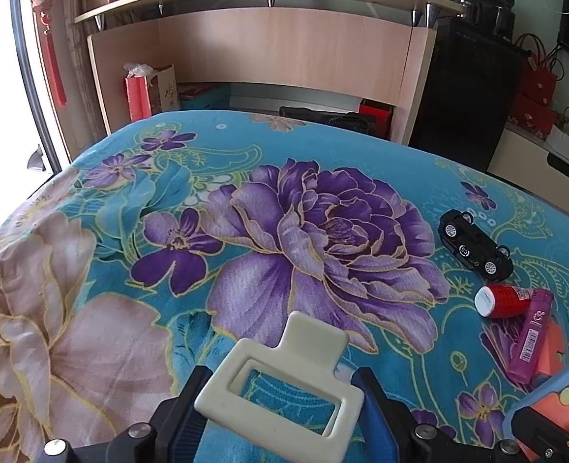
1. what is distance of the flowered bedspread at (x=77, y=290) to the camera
171 mm
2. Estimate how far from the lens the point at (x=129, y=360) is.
142 mm
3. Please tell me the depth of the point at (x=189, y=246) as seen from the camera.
206 mm
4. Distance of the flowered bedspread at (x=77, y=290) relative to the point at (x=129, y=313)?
48 mm
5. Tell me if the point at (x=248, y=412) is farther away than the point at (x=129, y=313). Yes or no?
No
